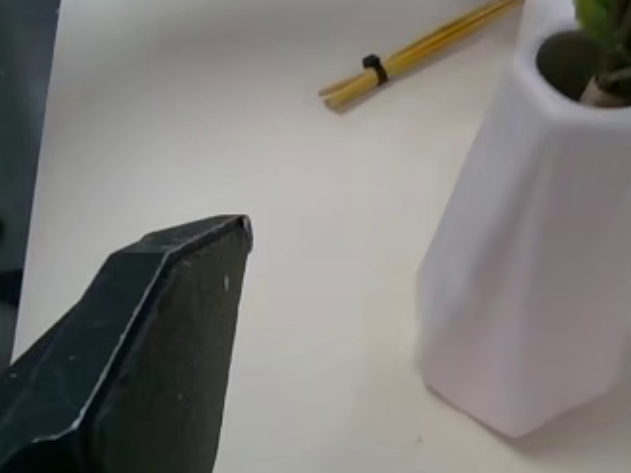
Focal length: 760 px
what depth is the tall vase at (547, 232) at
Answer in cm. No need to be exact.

About 20 centimetres from the camera.

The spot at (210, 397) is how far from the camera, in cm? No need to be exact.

It's about 9 centimetres away.

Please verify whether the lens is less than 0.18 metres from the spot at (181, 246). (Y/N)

Y.

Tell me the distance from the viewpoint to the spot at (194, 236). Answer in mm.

Its depth is about 88 millimetres.

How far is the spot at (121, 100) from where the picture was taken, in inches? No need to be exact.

I'd estimate 15 inches.

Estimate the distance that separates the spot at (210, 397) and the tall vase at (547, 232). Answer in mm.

They're about 134 millimetres apart.

